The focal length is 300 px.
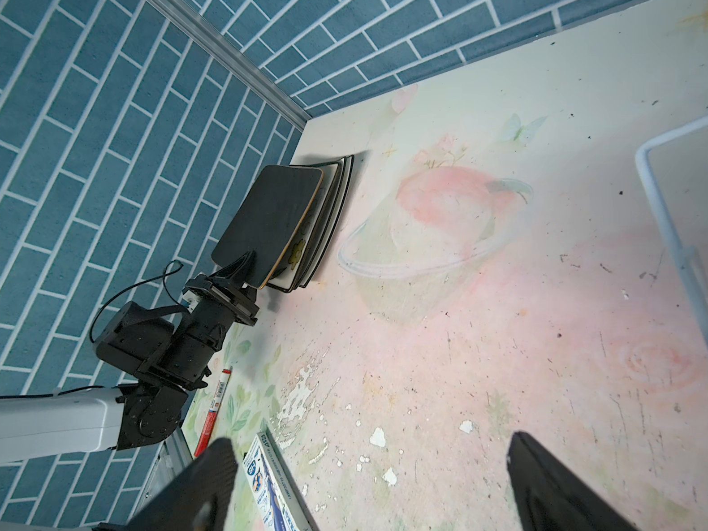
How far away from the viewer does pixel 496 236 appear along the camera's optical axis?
0.302 metres

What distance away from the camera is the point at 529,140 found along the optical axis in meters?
0.313

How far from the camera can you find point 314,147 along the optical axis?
2.179ft

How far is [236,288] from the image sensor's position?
448 millimetres

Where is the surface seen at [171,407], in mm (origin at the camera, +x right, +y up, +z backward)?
(-227, -166, -381)

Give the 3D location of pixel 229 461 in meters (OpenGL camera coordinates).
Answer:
(-0.034, -0.050, -0.083)

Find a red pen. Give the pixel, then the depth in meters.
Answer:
(217,405), 0.569 meters

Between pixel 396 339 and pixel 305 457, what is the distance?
7.43 inches

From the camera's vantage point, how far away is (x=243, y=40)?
62.3 centimetres

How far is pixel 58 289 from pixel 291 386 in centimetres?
45.2

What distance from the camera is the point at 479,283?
29.7 centimetres

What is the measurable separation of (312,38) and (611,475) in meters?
0.655

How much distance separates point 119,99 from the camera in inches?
22.48

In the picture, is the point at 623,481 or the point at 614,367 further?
the point at 614,367

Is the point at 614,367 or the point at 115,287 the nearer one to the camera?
the point at 614,367

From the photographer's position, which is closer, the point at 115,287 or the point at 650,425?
the point at 650,425

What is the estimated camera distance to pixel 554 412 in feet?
0.722

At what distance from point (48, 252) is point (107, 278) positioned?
3.44 inches
